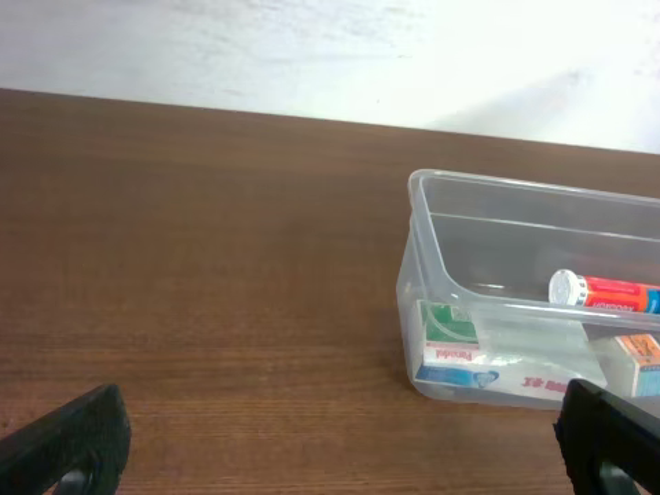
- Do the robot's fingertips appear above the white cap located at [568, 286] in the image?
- No.
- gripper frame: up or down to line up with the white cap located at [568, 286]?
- Down.
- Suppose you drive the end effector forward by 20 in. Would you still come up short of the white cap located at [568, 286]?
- No.
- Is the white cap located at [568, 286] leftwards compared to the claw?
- No.
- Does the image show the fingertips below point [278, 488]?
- No.
